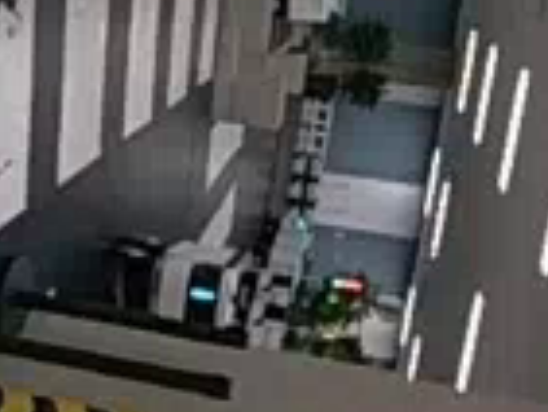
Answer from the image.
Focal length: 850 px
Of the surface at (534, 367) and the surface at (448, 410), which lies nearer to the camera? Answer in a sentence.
Between the surface at (534, 367) and the surface at (448, 410), the lens is nearest to the surface at (448, 410).
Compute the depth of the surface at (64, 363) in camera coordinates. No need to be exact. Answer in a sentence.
From the viewpoint of this photo, the surface at (64, 363) is 2.5 m away.
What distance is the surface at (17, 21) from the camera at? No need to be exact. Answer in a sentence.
The surface at (17, 21) appears at a camera distance of 2.7 m.
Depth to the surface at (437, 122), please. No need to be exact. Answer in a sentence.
From the lens, the surface at (437, 122) is about 15.5 m away.
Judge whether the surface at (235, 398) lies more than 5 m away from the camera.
Nope
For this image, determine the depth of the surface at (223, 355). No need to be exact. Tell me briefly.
The scene depth at the surface at (223, 355) is 3.2 m.
